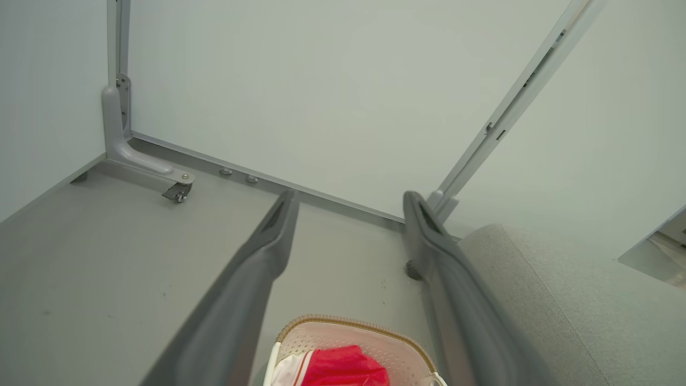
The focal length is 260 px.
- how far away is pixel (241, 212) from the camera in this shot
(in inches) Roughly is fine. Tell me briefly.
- Looking through the camera, pixel (241, 212) is about 30 inches away.
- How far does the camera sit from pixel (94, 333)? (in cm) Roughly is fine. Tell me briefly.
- From the viewpoint of this photo, pixel (94, 333) is 42 centimetres away.
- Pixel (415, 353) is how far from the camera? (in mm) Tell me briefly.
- Pixel (415, 353) is at a depth of 480 millimetres.
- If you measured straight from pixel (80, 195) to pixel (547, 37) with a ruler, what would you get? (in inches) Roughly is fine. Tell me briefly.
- The Euclidean distance from pixel (80, 195) to pixel (547, 37) measures 48 inches.
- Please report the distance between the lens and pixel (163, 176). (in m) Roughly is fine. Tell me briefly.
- Pixel (163, 176) has a depth from the camera of 0.66 metres.
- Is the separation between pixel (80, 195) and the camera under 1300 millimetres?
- Yep
